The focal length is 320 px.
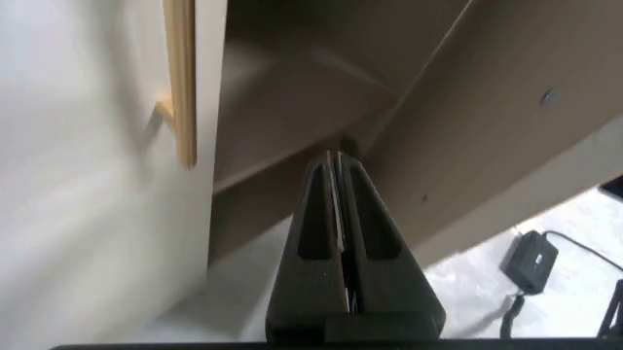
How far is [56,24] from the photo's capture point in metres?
0.114

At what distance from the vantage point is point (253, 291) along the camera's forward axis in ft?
2.300

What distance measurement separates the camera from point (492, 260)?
0.940 metres

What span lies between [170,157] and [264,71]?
302mm

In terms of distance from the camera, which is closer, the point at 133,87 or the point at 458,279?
the point at 133,87

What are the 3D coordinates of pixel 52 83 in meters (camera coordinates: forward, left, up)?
(0.129, 0.107, 0.039)

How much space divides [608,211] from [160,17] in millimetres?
1597

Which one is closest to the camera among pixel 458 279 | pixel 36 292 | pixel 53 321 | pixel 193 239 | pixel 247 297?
pixel 36 292

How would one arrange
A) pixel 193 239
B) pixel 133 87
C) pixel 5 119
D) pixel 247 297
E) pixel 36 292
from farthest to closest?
pixel 247 297 > pixel 193 239 > pixel 36 292 > pixel 133 87 > pixel 5 119

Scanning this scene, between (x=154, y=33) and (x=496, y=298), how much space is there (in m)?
1.018

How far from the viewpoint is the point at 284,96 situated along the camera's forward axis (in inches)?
18.41

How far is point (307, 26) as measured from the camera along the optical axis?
23.41 inches

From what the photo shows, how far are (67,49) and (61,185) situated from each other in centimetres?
8.6

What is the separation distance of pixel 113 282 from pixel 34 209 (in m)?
0.177

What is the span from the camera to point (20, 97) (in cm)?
12.4

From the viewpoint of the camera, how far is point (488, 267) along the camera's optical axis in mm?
920

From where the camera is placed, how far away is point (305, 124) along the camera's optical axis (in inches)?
17.65

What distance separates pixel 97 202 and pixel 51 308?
0.144 metres

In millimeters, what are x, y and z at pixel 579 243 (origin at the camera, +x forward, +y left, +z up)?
(1051, -903, -219)

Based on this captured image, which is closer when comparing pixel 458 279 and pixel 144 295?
pixel 144 295

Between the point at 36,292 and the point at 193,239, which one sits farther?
the point at 193,239

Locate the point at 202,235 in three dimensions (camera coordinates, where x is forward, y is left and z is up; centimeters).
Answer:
(39.4, 13.5, -7.1)

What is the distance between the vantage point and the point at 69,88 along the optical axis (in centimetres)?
13.6
